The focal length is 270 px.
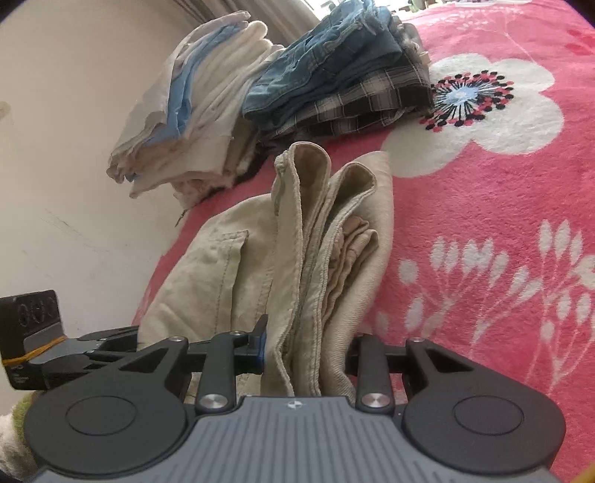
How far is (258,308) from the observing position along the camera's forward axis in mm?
160

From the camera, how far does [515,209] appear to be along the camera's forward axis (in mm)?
136

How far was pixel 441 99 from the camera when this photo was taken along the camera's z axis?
24.0 centimetres

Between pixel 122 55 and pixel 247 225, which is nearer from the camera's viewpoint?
pixel 247 225

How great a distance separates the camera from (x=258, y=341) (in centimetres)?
9.6

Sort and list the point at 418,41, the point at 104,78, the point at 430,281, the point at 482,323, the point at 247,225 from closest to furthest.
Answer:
1. the point at 482,323
2. the point at 430,281
3. the point at 247,225
4. the point at 418,41
5. the point at 104,78

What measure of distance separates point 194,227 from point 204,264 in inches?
11.18

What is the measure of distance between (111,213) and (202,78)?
95.2 centimetres

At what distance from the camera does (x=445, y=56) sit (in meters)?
0.275

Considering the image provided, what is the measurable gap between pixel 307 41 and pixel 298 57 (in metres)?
0.038

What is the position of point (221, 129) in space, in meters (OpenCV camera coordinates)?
(-0.109, -0.183, 0.367)

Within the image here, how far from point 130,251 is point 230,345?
1226mm

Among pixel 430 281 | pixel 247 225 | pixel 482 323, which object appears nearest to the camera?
pixel 482 323

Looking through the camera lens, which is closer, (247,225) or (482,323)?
(482,323)

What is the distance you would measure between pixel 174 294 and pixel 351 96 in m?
0.260

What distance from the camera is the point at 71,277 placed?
84.6 cm

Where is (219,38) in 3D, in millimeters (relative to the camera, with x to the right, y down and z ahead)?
(-125, -357, 339)

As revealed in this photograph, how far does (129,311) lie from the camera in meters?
1.053

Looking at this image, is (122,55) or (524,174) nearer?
(524,174)

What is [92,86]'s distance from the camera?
34.58 inches

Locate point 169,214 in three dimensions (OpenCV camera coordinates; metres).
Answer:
(-0.614, -0.195, 1.242)

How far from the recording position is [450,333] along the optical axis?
0.132 meters

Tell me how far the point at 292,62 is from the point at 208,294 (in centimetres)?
33.1
